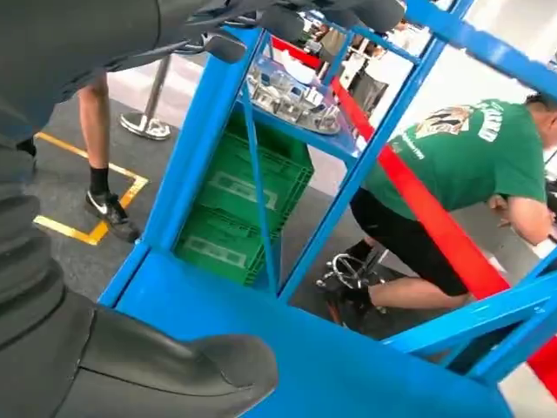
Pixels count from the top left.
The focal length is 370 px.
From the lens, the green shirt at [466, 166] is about 1.17 m away.
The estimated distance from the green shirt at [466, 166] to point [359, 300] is 0.69 m.
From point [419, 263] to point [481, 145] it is 0.42 m.
